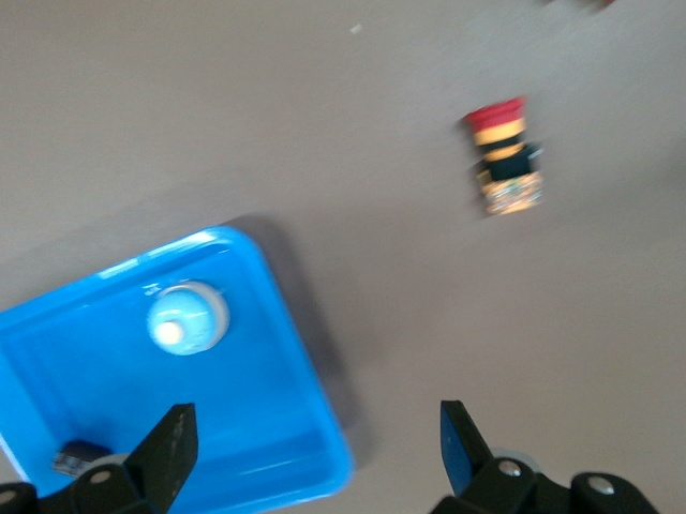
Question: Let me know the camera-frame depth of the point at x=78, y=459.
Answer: 39.7 cm.

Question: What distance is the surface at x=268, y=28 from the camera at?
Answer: 31.6 cm.

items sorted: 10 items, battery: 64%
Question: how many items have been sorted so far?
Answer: 10 items have been sorted so far.

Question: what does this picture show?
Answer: a blue plastic tray with a couple of small things in it, next to a small striped object on a plain grey surface, with black gripper fingers at the bottom edge.

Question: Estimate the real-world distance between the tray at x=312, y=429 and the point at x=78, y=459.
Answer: 22.9 cm.

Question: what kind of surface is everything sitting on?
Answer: it's a plain, smooth greyish-beige surface.

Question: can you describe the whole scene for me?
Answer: a shiny blue tray sits on the left, holding a round whitish-blue object and a small dark item near its lower corner. off to the upper right there's a small object with red, yellow and black bands and a speckled end. two black gripper fingers reach in from the bottom, and the picture is a bit blurry.

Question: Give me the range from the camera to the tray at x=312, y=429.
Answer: 39.2 cm.

